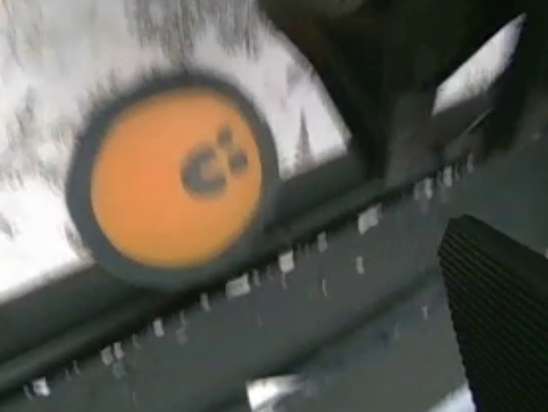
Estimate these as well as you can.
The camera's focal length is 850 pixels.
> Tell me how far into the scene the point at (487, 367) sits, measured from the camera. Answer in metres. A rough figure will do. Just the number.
0.13
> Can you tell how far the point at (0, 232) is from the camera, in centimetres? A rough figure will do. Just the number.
29
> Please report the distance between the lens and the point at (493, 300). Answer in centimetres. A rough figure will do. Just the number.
13
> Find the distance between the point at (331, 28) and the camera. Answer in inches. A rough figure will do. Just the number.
10
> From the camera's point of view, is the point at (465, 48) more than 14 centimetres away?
Yes
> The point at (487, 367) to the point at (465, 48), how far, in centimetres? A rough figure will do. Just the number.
11
